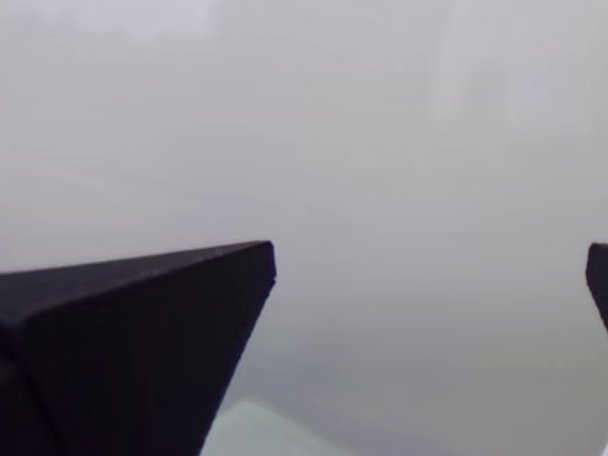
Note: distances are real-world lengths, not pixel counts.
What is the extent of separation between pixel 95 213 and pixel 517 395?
17.35 inches

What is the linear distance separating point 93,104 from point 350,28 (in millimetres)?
203

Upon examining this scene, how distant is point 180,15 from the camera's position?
0.333m

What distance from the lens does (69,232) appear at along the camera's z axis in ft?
1.210

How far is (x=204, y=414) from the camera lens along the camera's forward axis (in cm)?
8.7

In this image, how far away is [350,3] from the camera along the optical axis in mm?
346

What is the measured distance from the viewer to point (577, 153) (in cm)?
41.1

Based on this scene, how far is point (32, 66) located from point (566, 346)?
1.841 feet

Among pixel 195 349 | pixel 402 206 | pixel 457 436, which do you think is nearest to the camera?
pixel 195 349

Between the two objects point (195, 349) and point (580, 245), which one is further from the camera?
point (580, 245)

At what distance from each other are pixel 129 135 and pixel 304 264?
166mm

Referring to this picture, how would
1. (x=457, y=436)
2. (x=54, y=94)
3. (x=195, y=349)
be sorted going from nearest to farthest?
(x=195, y=349)
(x=54, y=94)
(x=457, y=436)

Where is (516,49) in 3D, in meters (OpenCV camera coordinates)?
(0.174, -0.147, 0.372)

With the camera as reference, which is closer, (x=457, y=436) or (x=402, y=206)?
(x=402, y=206)

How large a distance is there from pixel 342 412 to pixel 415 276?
151 millimetres

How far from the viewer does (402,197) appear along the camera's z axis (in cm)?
39.8

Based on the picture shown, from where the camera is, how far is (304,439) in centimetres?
45.5

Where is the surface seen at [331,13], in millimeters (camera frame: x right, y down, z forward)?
(16, -156, 347)

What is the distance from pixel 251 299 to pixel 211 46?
28.6 cm

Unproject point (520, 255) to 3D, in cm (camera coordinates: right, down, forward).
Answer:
(19.6, 3.0, 43.4)

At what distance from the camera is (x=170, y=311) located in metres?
0.077

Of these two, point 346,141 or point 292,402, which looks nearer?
point 346,141

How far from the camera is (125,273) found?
0.073 meters
